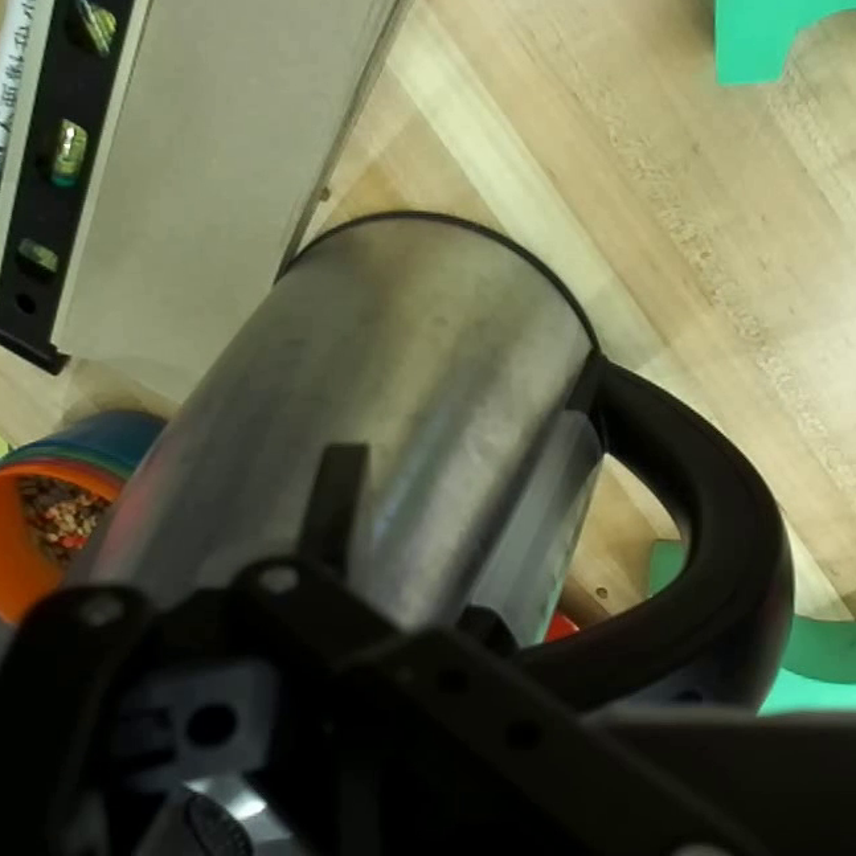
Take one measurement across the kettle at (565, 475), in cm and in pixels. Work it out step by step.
Real span ≈ 18.6 cm
Opposite edges: (199, 385), (783, 529)
Apparent span = √((783 − 199)² + (529 − 385)²) = 601 px
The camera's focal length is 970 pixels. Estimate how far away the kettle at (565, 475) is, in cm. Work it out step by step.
Depth = focal length × real span / apparent span = 970 × 18.6 / 601 = 30.0 cm
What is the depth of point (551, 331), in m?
0.360
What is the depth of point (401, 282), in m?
0.346
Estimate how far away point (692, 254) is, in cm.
36.5
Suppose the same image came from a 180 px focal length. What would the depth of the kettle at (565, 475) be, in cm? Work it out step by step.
Depth = focal length × real span / apparent span = 180 × 18.6 / 601 = 5.6 cm
